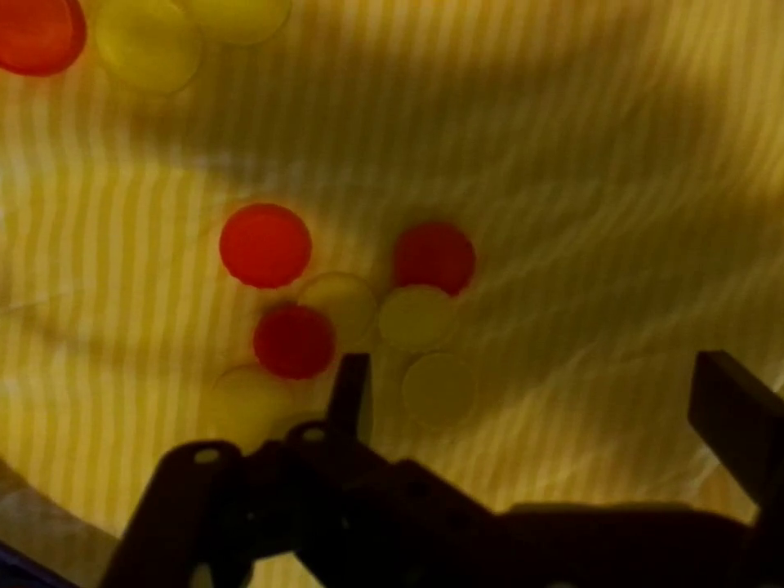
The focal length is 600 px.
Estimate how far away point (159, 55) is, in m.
0.188
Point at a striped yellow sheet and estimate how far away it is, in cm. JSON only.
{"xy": [653, 141], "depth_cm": 22.2}
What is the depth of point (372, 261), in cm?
22.5
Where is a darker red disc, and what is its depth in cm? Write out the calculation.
Location: (436, 260)
Endpoints: (394, 249), (475, 264)
Size in pixels = √((475 − 394)² + (264 − 249)²) = 82 px
Actual size ≈ 3.1 cm
Distance = focal length × actual size ÷ size in pixels = 600 × 3.1 ÷ 82 = 22.7 cm
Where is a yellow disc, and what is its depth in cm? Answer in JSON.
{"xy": [145, 33], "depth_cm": 18.6}
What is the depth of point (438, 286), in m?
0.227
